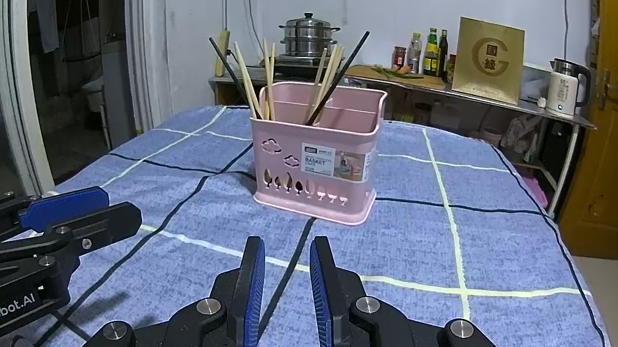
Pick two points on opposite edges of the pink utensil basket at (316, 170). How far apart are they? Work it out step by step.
Actual size ≈ 14.3 cm
Opposite edges: (253, 145), (375, 158)
Apparent size = sqrt((375 - 253)^2 + (158 - 145)^2) = 123 px
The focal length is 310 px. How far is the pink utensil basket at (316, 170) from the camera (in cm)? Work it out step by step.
Distance = focal length * actual size / apparent size = 310 * 14.3 / 123 = 36.0 cm
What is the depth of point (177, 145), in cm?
57.1
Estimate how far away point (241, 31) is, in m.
1.593
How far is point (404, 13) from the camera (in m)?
1.408
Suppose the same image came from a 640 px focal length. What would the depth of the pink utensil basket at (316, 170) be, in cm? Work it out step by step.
Distance = focal length * actual size / apparent size = 640 * 14.3 / 123 = 74.4 cm
